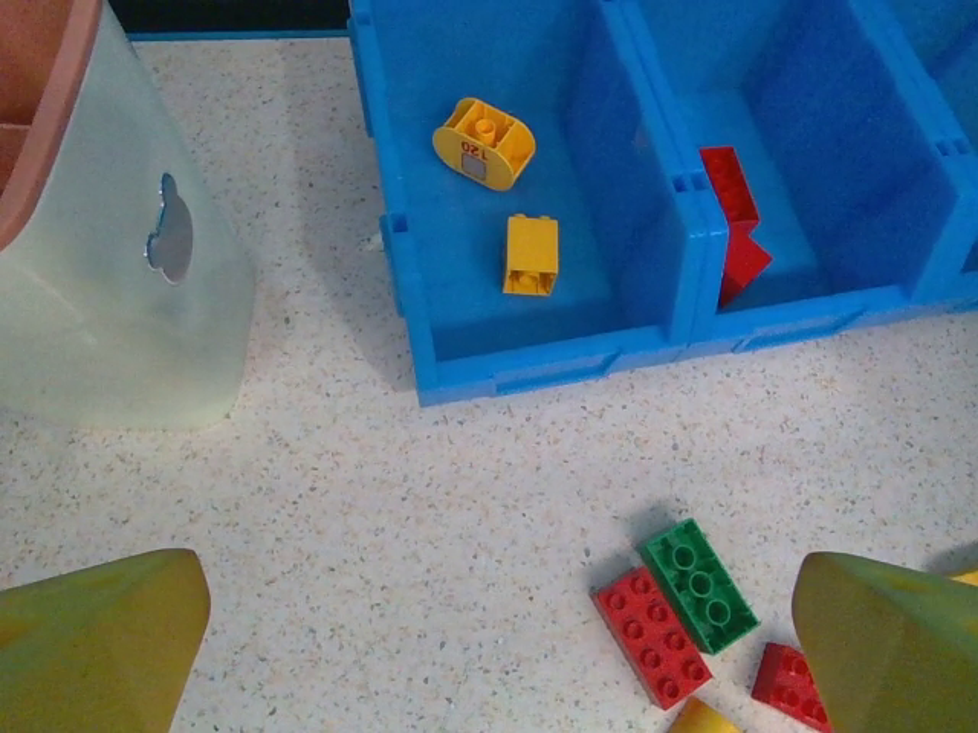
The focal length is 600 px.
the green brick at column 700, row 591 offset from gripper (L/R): 111 millimeters to the right
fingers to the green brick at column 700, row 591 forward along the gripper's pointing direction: 166 millimeters
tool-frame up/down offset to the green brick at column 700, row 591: 184 millimeters down
